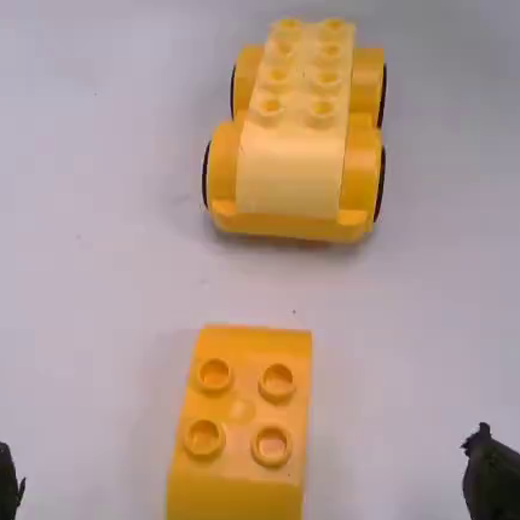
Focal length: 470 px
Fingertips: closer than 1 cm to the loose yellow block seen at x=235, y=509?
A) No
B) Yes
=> A) No
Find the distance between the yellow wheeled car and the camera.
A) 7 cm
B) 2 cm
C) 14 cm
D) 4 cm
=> C) 14 cm
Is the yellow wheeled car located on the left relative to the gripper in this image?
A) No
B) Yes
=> A) No
